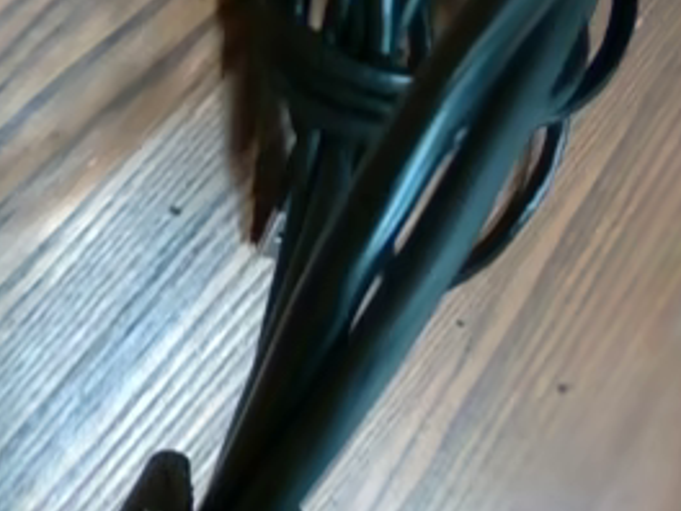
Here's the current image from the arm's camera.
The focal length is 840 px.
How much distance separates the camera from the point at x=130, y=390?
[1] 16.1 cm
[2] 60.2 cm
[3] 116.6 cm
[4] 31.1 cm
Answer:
[1] 16.1 cm
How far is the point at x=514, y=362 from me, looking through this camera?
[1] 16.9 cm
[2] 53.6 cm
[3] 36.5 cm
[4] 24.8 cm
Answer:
[4] 24.8 cm
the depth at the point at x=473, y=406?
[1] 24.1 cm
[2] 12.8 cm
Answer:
[1] 24.1 cm
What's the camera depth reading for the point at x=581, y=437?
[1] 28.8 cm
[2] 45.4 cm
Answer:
[1] 28.8 cm
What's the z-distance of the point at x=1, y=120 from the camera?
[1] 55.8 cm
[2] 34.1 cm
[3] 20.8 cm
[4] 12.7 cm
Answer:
[4] 12.7 cm
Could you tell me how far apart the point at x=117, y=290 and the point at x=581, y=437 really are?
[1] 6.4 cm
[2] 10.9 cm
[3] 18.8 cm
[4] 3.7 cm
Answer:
[3] 18.8 cm
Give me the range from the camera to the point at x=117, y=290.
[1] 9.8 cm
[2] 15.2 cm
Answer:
[2] 15.2 cm
